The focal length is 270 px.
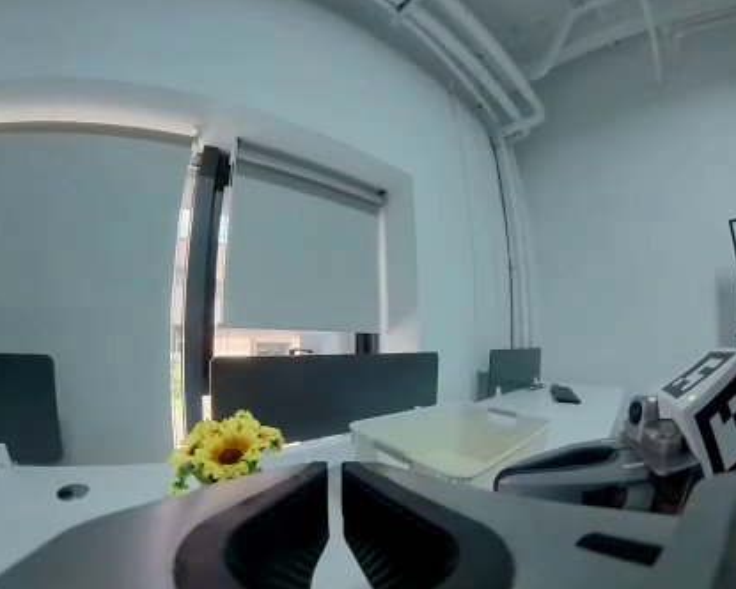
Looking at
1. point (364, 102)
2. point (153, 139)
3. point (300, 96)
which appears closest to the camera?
point (153, 139)

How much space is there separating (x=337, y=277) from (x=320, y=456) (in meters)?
0.69

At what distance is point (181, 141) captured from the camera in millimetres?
699

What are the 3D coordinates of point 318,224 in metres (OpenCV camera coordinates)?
(-0.192, -0.282, 1.048)

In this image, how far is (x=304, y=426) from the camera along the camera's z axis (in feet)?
2.05

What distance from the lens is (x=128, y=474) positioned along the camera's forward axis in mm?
338

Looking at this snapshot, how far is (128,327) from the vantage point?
0.54 metres

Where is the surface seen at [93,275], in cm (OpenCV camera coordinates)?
(-71.4, -7.8, 49.7)

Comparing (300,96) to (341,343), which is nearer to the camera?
(300,96)

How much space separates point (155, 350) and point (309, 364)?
0.43 metres

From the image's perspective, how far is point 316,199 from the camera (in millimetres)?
1062

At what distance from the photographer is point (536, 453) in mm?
424

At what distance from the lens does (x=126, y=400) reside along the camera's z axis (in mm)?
503

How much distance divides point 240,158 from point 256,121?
0.493ft

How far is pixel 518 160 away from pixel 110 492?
9.693 feet

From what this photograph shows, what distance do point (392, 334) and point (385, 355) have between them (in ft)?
1.11

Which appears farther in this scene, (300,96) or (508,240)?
(508,240)

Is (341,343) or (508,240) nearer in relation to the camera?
(341,343)

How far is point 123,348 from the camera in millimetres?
524

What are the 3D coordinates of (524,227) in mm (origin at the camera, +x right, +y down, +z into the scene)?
(1176, -520, 1927)

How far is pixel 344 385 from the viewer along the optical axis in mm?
716

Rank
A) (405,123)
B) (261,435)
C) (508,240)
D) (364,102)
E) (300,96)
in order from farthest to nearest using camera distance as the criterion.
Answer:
1. (508,240)
2. (405,123)
3. (364,102)
4. (300,96)
5. (261,435)

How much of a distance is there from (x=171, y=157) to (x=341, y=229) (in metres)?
0.69
